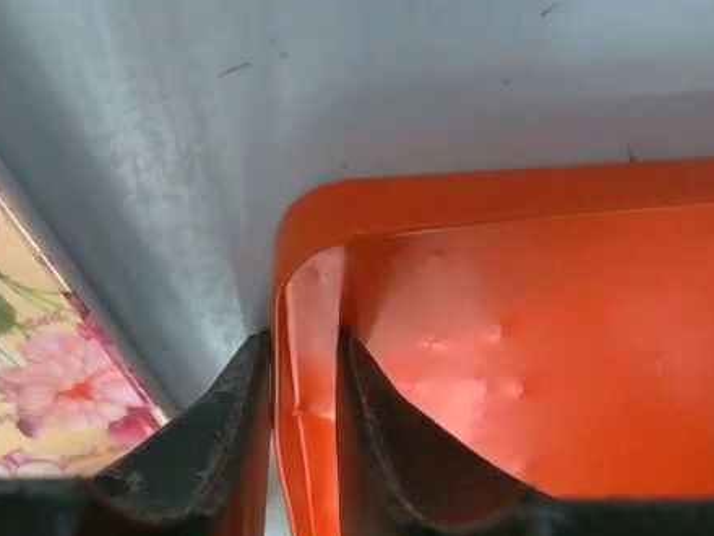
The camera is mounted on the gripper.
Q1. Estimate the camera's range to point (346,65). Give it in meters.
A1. Around 0.111 m.

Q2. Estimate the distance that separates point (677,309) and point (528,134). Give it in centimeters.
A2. Around 5.6 cm.

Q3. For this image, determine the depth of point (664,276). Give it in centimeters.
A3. Around 14.2 cm.

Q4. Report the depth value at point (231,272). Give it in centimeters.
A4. Around 13.7 cm.

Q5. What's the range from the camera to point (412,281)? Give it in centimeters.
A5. Around 13.9 cm.

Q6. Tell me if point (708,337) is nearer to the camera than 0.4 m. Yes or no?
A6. Yes.

